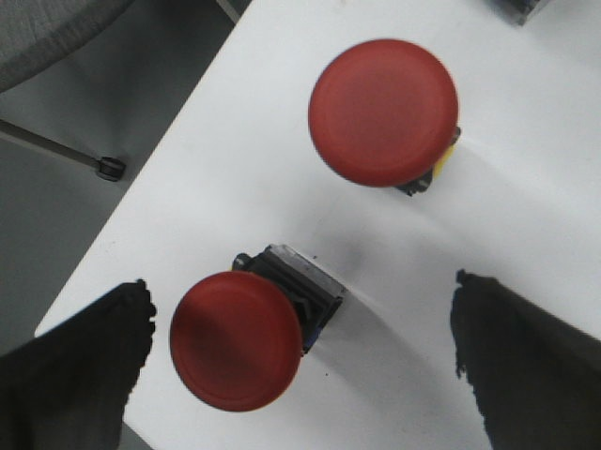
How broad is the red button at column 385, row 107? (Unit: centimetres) About 3.8 centimetres.
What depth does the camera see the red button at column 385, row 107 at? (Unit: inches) About 4.6 inches.
